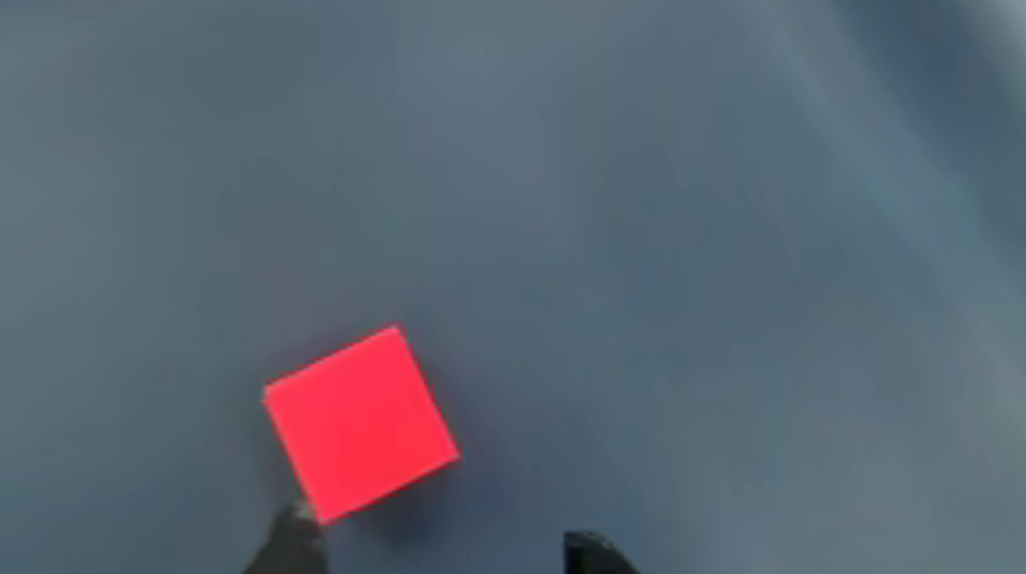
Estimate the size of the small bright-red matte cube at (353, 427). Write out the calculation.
Physical span ≈ 2.9 cm
Edge pixels: (291, 457), (427, 392)
Span in pixels = √((427 - 291)² + (457 - 392)²) = 151 px
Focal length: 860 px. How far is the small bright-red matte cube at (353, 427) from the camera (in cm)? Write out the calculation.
Depth = focal length × physical span / span in pixels = 860 × 2.9 / 151 = 16.5 cm
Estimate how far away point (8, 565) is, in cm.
18.7
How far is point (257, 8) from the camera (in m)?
0.194
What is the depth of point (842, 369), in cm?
19.5
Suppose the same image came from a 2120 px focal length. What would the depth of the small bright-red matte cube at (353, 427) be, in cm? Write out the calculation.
Depth = focal length × physical span / span in pixels = 2120 × 2.9 / 151 = 40.7 cm
